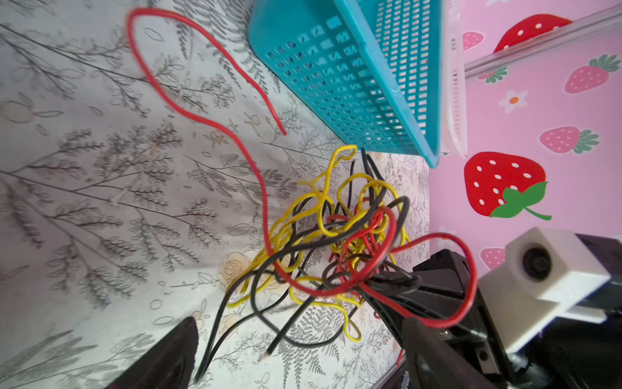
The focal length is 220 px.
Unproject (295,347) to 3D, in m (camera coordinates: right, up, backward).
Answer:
(-0.006, -0.137, -0.223)

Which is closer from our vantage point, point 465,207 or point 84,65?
point 84,65

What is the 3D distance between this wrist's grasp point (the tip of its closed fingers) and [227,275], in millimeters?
96

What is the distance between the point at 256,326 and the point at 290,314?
40 millimetres

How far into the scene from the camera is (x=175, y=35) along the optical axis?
14.8cm

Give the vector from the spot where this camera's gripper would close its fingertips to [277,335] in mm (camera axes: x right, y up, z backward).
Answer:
(-22, -63, -109)

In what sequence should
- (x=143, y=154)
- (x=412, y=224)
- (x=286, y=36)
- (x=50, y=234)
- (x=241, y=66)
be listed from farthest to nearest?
(x=412, y=224), (x=241, y=66), (x=286, y=36), (x=143, y=154), (x=50, y=234)

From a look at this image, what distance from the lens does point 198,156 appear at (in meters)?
0.16

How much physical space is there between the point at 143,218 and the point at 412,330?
154 mm

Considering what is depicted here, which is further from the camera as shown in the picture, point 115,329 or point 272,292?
point 272,292

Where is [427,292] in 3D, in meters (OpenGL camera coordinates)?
(0.096, -0.063, -0.166)

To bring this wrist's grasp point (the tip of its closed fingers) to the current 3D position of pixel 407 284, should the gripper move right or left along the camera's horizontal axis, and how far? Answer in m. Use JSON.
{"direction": "right", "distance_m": 0.081}

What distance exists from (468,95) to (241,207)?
2.736 ft

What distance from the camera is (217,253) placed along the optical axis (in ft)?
0.54

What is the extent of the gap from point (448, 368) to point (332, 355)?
9.28 inches

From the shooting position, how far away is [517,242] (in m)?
0.14

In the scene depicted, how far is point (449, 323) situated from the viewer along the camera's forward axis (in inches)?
5.58

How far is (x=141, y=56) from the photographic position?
0.13 meters

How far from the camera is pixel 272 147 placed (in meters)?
0.21

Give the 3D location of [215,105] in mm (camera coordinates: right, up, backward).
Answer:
(-67, 71, -168)

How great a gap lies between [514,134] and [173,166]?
82.6cm

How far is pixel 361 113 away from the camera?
21.6 centimetres

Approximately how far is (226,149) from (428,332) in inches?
6.53

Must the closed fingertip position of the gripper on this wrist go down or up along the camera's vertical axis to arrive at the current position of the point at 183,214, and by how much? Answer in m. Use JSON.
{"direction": "up", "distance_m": 0.044}

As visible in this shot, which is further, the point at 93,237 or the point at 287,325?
the point at 287,325

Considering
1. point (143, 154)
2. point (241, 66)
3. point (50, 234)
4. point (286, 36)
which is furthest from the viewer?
point (241, 66)

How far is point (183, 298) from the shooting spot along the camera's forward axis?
0.15 meters
